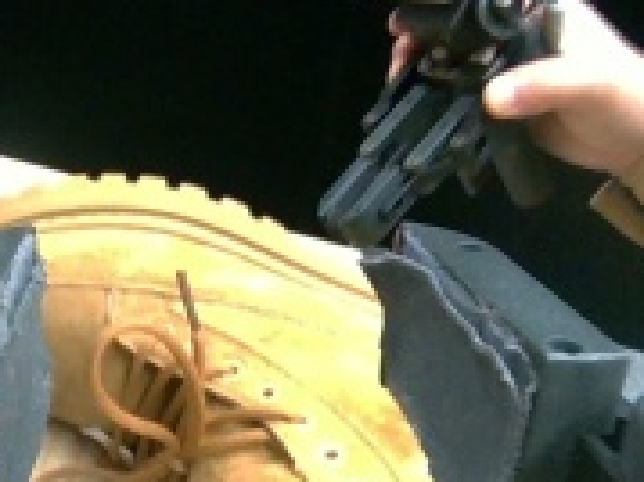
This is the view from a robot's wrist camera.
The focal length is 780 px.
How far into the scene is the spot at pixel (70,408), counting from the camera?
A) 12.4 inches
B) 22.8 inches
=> A
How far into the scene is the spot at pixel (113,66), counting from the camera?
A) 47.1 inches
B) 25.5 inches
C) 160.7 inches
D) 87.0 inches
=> A
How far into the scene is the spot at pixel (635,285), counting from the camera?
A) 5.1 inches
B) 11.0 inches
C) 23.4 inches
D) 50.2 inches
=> D
